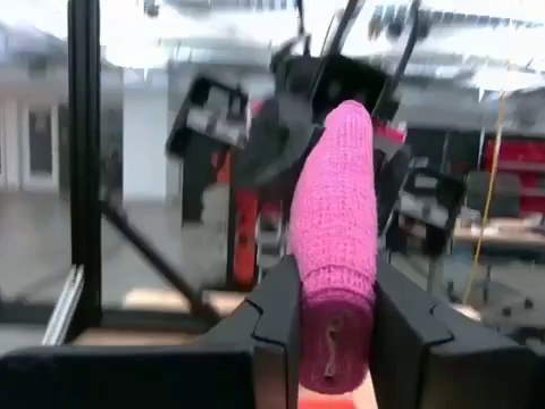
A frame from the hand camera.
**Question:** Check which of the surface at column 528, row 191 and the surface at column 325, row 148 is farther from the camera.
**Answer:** the surface at column 528, row 191

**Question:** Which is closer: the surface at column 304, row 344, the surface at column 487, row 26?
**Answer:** the surface at column 304, row 344

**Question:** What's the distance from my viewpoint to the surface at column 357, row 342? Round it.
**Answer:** 8 cm

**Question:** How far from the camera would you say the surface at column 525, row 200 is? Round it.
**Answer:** 304 cm

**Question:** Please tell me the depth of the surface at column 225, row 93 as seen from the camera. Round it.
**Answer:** 23 cm

